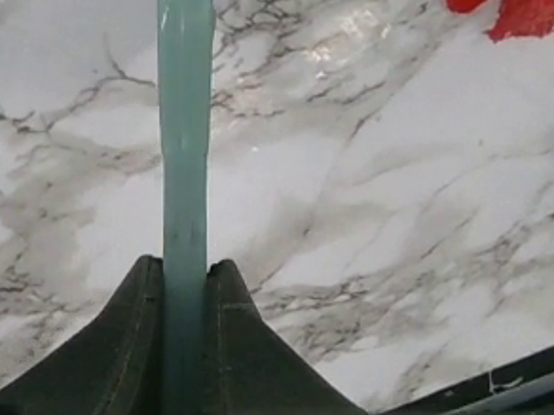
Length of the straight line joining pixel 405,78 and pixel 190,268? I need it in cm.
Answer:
Roughly 18.3 centimetres.
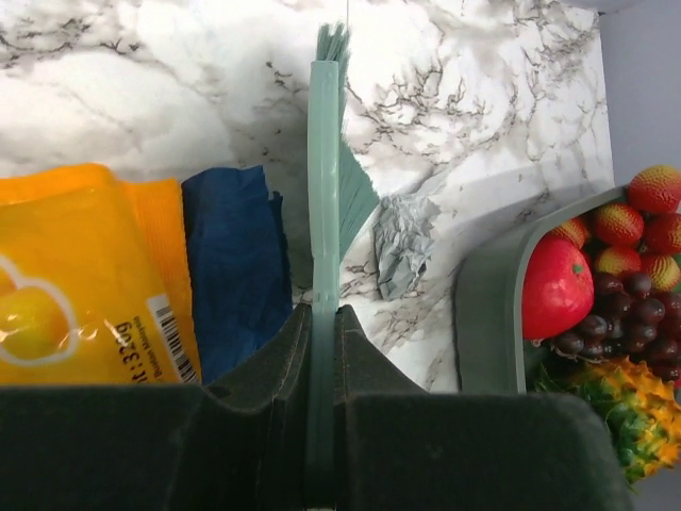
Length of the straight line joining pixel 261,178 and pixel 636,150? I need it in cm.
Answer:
Roughly 55.5 centimetres.
